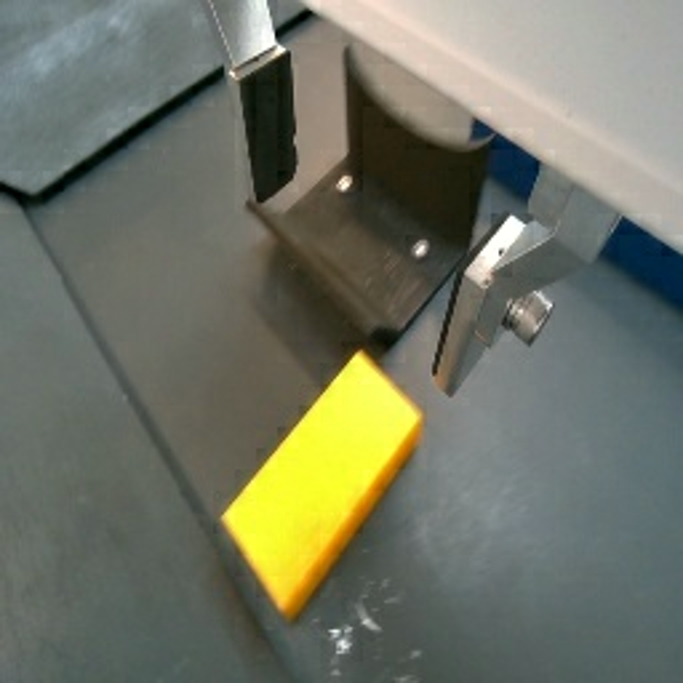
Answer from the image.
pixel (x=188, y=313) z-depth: 0.297 meters
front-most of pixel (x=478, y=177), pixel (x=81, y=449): Pixel (x=81, y=449)
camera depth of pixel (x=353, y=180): 0.331 meters
